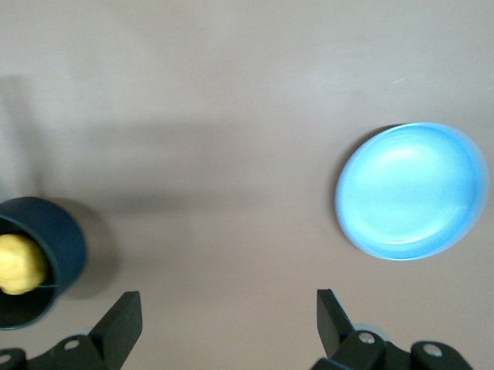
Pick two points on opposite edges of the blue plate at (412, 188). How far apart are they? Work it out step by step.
Physical span ≈ 19.5 cm
Edge pixels: (411, 123), (411, 259)
Span in pixels = 259 − 123 = 136 px
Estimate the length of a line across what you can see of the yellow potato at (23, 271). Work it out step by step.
Physical span ≈ 8.2 cm
Edge pixels: (23, 237), (23, 293)
Span in pixels = 293 − 237 = 56 px
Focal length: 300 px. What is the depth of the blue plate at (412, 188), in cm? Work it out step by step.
Distance = focal length × physical span / span in pixels = 300 × 19.5 / 136 = 43.0 cm
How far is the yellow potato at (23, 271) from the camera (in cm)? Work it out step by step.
Distance = focal length × physical span / span in pixels = 300 × 8.2 / 56 = 43.9 cm
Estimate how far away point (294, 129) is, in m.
0.410
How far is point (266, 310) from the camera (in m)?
0.482
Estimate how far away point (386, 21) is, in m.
0.374
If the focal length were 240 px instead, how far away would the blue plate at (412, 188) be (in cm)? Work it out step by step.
Distance = focal length × physical span / span in pixels = 240 × 19.5 / 136 = 34.4 cm
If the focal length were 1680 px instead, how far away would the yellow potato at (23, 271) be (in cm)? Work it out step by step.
Distance = focal length × physical span / span in pixels = 1680 × 8.2 / 56 = 246.0 cm
